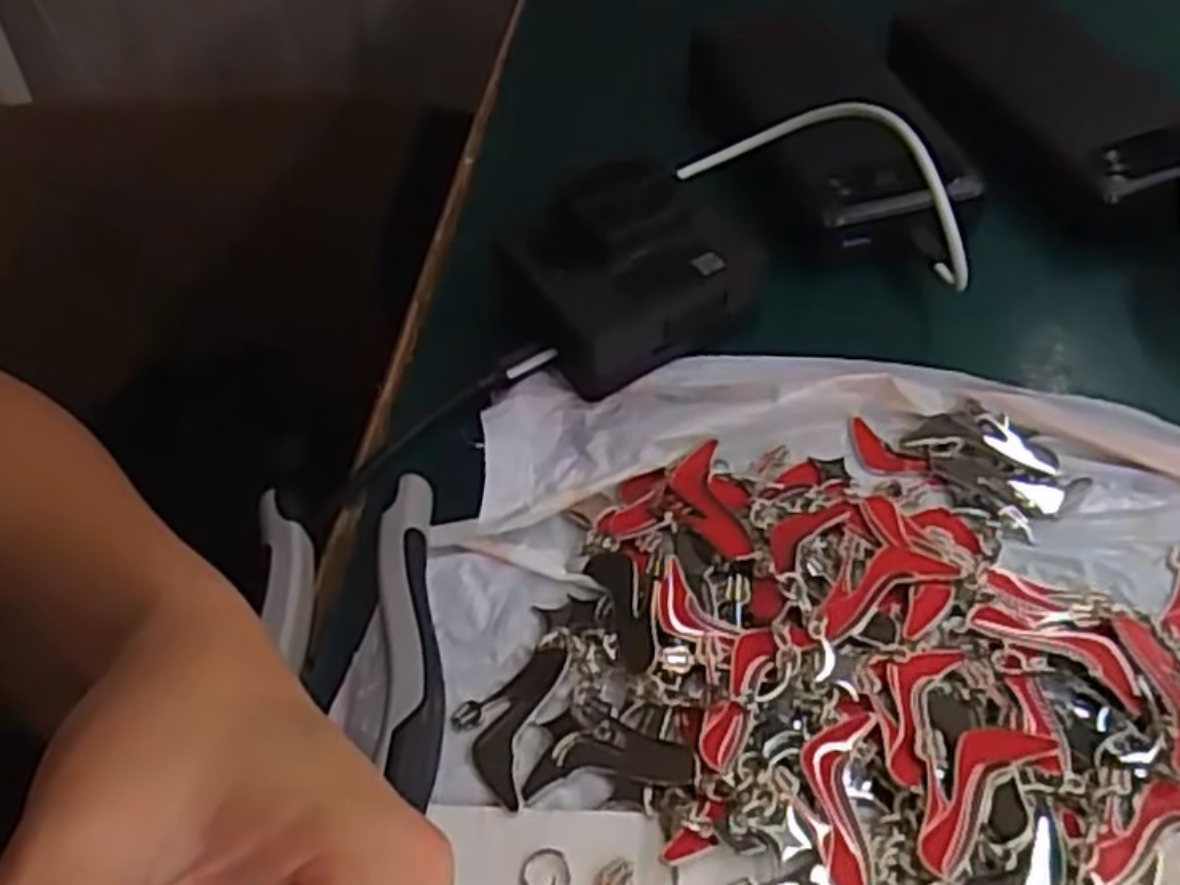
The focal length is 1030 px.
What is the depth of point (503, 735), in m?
0.285
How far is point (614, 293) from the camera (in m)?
0.353
